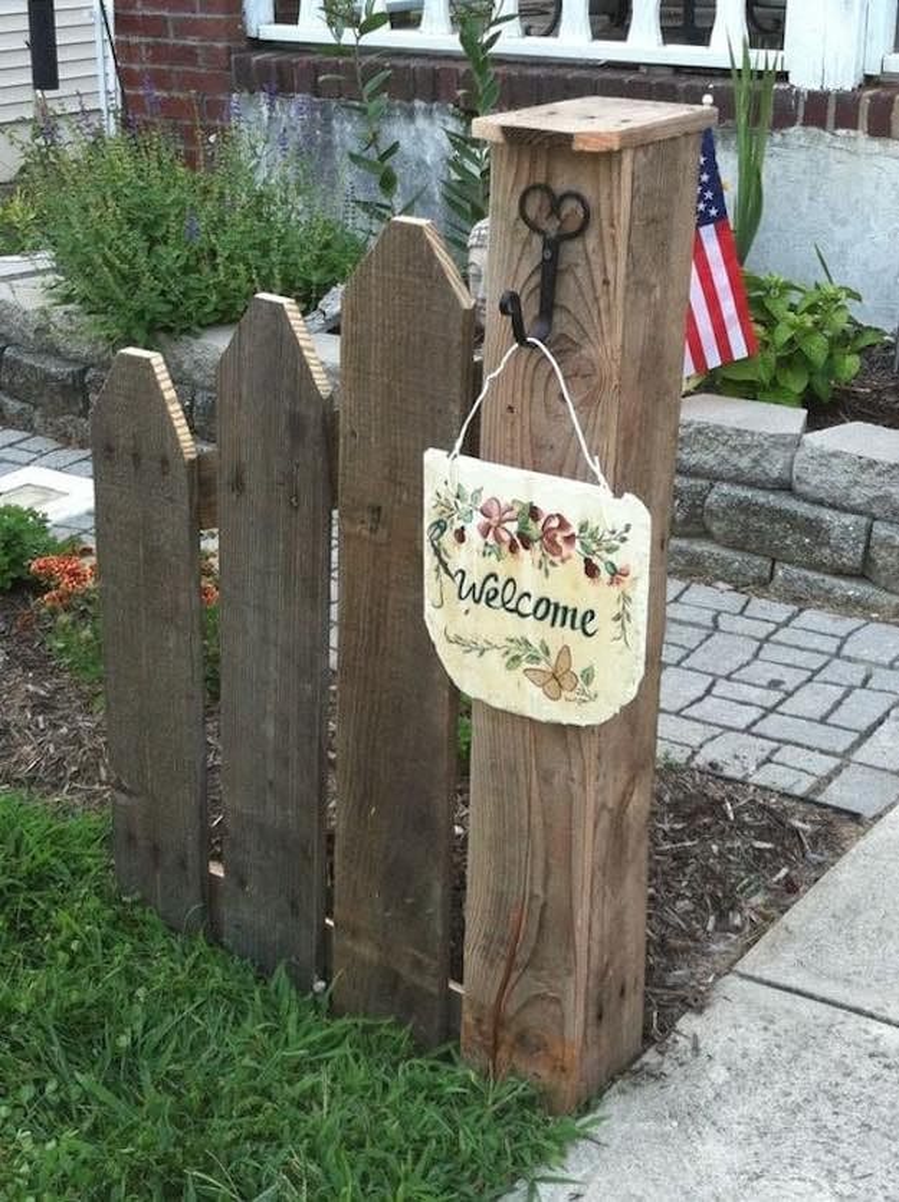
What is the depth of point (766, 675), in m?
4.500
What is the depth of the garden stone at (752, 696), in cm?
437.5
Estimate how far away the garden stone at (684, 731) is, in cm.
412.1
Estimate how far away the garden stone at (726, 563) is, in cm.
511.7
